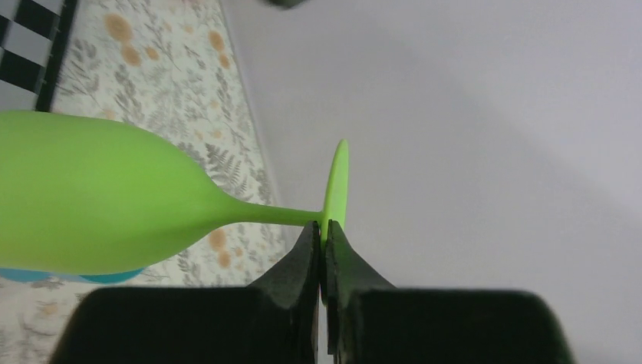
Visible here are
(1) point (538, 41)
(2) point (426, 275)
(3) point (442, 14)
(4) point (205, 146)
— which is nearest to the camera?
(1) point (538, 41)

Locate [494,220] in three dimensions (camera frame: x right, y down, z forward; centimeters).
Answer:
(29.8, 6.5, 56.3)

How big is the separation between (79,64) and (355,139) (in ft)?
1.449

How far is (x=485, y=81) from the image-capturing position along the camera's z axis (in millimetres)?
522

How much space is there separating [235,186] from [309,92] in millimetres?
236

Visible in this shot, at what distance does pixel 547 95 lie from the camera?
0.490 meters

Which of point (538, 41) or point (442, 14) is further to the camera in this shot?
point (442, 14)

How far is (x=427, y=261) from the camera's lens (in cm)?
63.5

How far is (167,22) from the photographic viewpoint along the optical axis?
56.7 centimetres

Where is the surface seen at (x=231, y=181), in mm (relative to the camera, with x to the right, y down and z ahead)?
(-173, -1, 639)

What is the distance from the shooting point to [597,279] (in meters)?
0.515

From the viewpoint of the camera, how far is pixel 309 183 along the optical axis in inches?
28.07

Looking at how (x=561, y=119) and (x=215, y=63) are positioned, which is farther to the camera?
(x=215, y=63)

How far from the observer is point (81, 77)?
434 mm

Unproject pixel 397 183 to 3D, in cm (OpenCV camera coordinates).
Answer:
(14.5, 0.2, 62.6)

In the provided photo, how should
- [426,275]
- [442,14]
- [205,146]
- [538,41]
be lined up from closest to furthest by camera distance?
[538,41] → [442,14] → [205,146] → [426,275]

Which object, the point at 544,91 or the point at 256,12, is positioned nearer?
the point at 544,91

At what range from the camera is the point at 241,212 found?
6.04 inches

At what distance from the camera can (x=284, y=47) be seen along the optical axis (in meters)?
0.664

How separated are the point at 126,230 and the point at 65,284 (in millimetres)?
341

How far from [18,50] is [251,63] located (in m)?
0.405

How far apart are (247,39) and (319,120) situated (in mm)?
234

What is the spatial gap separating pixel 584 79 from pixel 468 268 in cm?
35.1
